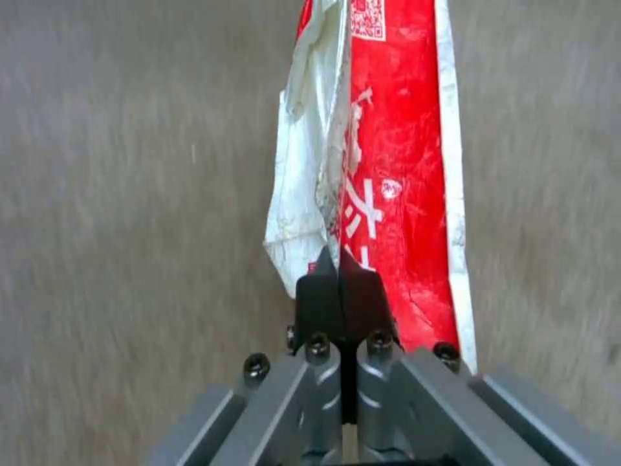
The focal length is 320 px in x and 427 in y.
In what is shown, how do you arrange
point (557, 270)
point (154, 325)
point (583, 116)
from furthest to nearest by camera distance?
point (583, 116), point (557, 270), point (154, 325)

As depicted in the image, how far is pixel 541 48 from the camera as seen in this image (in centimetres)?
32.4

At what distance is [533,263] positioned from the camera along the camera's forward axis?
23.2 cm

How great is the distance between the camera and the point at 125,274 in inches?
7.54

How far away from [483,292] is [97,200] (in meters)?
0.259

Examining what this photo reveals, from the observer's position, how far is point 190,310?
7.43 inches

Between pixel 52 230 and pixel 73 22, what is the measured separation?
144 millimetres

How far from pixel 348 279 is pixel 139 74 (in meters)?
0.221

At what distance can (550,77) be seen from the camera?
0.309m

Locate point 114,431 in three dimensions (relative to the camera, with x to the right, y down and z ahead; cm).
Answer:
(-9.9, 7.6, 16.3)

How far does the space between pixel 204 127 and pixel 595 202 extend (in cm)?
31.4

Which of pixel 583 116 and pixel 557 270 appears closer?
pixel 557 270

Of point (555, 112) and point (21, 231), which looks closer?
point (21, 231)

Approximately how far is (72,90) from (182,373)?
0.180m

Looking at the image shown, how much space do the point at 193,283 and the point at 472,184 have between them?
211 mm

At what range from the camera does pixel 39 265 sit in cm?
18.7

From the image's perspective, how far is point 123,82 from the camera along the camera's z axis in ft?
0.795

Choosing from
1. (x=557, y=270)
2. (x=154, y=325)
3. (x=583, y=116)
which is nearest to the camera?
(x=154, y=325)

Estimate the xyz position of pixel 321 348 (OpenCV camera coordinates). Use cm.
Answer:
(0.3, 2.4, 8.8)

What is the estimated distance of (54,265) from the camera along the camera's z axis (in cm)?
18.8

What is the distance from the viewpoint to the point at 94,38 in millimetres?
254

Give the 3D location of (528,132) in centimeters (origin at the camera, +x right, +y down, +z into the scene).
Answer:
(19.0, -6.5, 27.9)

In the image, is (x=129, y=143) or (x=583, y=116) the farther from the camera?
(x=583, y=116)
